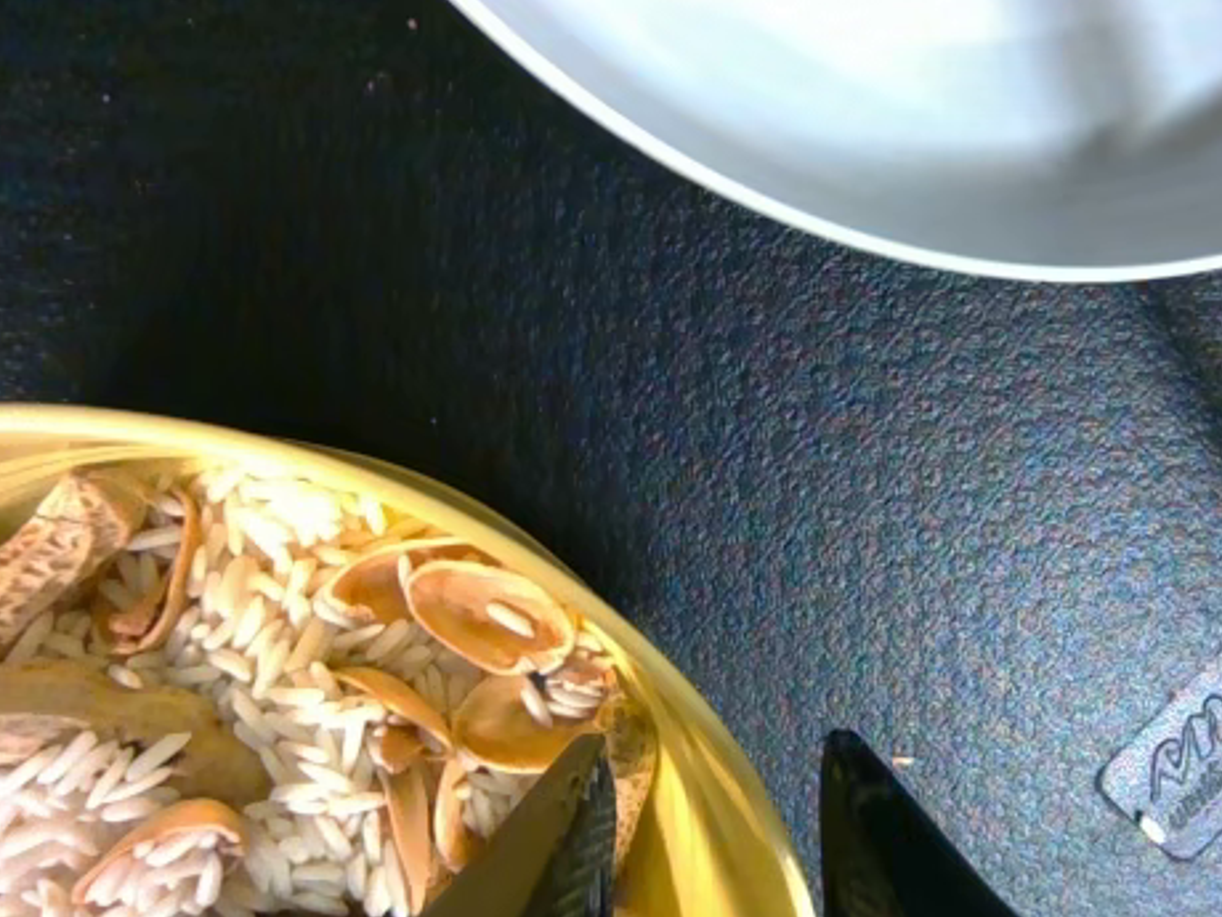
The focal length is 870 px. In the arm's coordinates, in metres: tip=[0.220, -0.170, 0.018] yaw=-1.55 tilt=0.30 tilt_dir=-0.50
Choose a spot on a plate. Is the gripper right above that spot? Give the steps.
Plate: pixel (1074, 136)
Where the gripper would land: (715, 777)
Gap right in the image ≈ 0.050 m
Gap up in the image ≈ 0.073 m
Image right, in the arm's axes = (cos(yaw), sin(yaw)) = (cos(-1.55), sin(-1.55)) = (0.021, -1.000)
Image up, in the arm's axes = (-sin(yaw), cos(yaw)) = (1.000, 0.021)
Move = gap right × image right + gap up × image up = 0.050 × (0.021, -1.000) + 0.073 × (1.000, 0.021) = (0.074, -0.048) m
Target = tip + move = (0.220, -0.170) + (0.074, -0.048) = (0.294, -0.218) m
Distance to move = √(0.074² + (-0.048)²) = 0.088 m
Lined up (within 0.02 m)? 0.088 ≥ 0.02, so no
